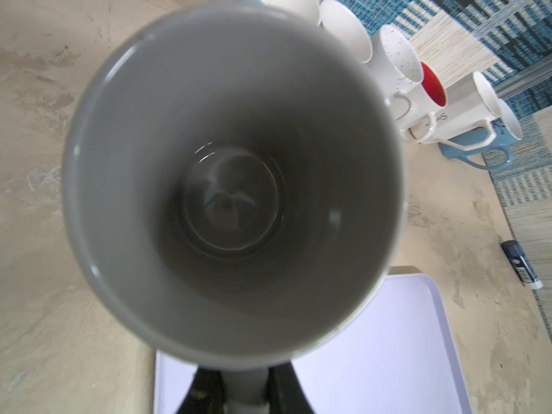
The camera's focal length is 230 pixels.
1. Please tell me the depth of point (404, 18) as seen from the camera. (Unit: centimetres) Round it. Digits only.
49
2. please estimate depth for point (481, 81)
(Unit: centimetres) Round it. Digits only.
43
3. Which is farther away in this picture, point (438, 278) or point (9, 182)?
point (438, 278)
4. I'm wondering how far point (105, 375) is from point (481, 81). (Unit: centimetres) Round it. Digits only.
63
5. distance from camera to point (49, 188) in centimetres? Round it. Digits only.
16
